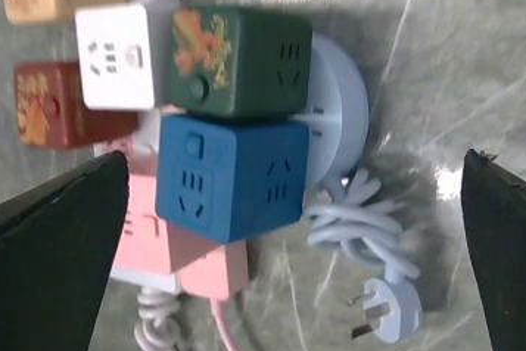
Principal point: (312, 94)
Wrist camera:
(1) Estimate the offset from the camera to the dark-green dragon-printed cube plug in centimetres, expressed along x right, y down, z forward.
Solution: (-3.5, -1.3, 28.2)
